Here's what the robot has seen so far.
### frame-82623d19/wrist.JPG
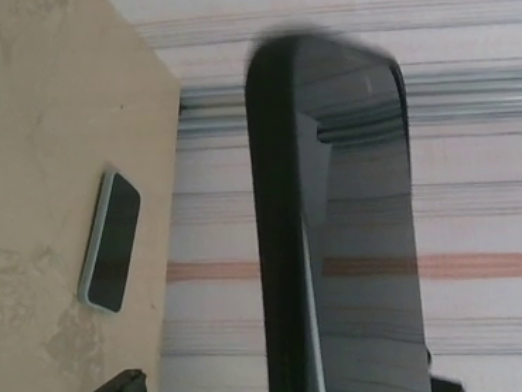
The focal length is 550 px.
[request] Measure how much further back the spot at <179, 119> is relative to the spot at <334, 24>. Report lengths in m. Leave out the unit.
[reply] 0.211
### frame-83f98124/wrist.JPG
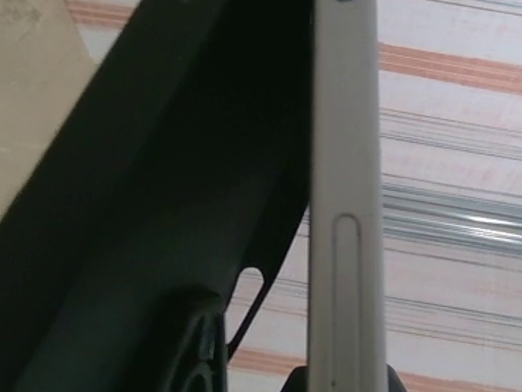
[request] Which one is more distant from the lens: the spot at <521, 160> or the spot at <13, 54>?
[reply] spot at <521, 160>
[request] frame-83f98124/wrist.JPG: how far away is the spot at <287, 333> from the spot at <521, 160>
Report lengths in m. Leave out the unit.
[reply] 0.390
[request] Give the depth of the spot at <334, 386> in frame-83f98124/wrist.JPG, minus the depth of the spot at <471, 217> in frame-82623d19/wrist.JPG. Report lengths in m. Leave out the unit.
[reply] -0.694
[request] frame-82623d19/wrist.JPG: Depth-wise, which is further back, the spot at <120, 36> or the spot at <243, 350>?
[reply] spot at <243, 350>
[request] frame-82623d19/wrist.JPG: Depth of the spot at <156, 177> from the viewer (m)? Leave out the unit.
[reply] 0.758
